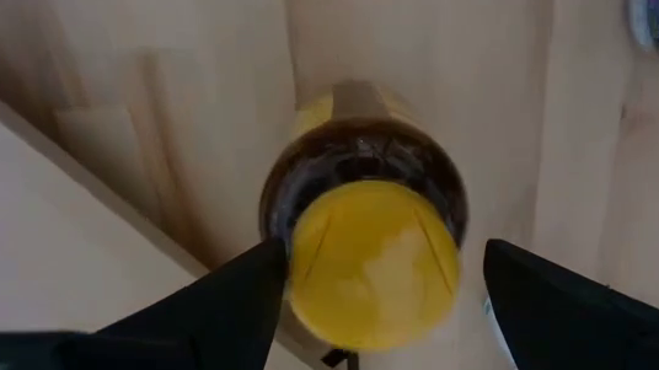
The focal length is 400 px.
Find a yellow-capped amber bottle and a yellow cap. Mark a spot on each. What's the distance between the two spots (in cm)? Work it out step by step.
Yellow-capped amber bottle: pixel (371, 261), depth ≈ 9.8 cm
Yellow cap: pixel (316, 267), depth ≈ 9.9 cm
Gap in the image plane ≈ 1.4 cm
Depth gap = 9.9 - 9.8 = 0.1 cm
Straight-line distance = √(gap in the image plane² + depth gap²) = √(1.4² + 0.1²) = 1.4 cm
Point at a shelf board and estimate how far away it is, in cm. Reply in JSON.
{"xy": [33, 212], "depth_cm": 18.9}
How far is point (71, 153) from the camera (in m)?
0.225
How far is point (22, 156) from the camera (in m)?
0.180
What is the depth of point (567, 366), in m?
0.073
